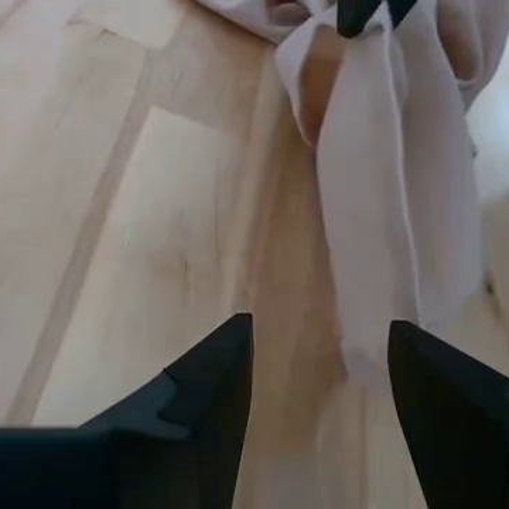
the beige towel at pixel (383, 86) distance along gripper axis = 3 centimeters.
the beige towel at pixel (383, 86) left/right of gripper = Right.
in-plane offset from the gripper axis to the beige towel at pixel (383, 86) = 2 centimeters to the right, then 6 centimeters up.
